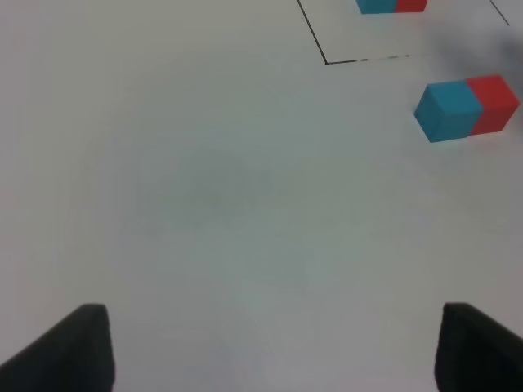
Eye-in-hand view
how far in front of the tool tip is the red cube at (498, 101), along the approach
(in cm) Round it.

about 35 centimeters

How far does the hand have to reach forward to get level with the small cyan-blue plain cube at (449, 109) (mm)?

about 336 millimeters

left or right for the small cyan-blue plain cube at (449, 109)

right

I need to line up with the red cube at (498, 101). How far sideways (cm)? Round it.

right 21 centimeters

